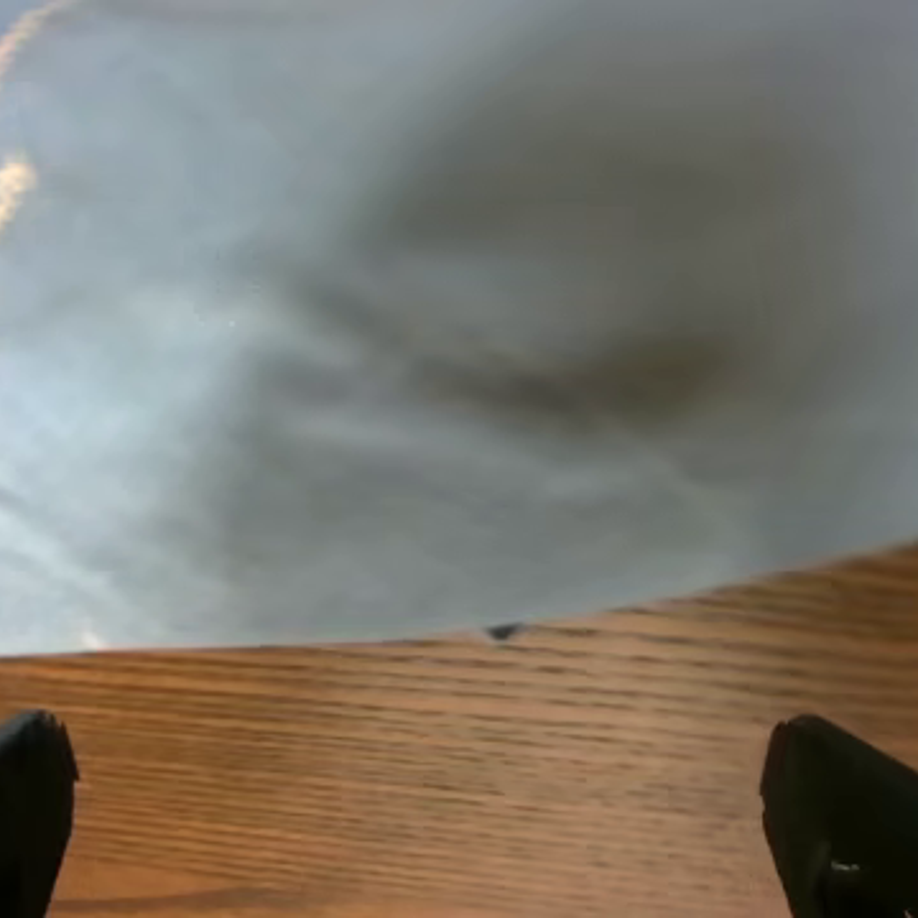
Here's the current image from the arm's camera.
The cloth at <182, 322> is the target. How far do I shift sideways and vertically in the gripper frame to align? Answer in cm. left 4.3 cm, then up 3.1 cm
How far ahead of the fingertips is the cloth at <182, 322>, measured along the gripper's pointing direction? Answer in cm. 7.5 cm
